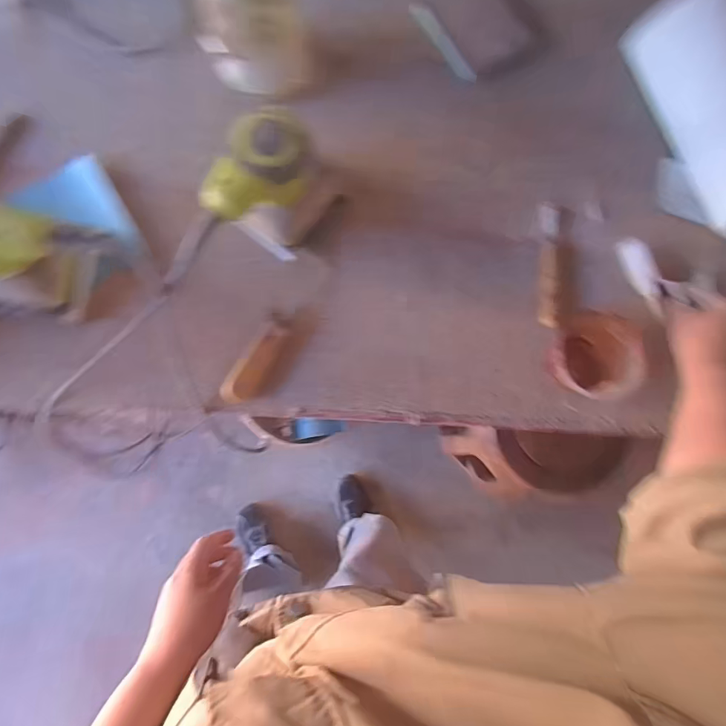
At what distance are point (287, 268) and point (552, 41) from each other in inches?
17.14

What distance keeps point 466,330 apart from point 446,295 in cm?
4.9

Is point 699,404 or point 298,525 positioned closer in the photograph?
point 699,404

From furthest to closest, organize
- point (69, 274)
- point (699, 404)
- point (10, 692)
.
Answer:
1. point (10, 692)
2. point (69, 274)
3. point (699, 404)

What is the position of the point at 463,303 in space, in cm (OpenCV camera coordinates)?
(11.6, -6.9, 49.2)

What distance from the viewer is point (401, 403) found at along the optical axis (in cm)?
48.6

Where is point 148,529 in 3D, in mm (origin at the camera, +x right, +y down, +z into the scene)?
(-586, 455, 1168)

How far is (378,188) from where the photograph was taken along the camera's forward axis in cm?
50.7

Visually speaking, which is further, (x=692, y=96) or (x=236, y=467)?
(x=236, y=467)

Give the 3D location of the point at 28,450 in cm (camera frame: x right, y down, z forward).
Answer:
(-92.8, 24.2, 118.8)

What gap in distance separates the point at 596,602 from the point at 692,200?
1.595 ft

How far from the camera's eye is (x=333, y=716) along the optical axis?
0.707ft

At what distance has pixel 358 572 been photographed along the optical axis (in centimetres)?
58.6

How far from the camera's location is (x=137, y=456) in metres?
1.17

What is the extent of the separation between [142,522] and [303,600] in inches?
39.70

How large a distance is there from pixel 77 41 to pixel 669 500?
77.7 centimetres

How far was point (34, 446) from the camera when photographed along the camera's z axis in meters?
1.19

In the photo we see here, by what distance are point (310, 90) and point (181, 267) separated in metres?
0.26

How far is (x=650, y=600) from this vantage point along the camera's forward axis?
23.4 cm

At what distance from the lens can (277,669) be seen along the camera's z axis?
0.30 metres

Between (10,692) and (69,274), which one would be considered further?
(10,692)

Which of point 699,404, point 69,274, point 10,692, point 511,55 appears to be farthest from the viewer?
point 10,692

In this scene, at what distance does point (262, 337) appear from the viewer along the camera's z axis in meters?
0.46
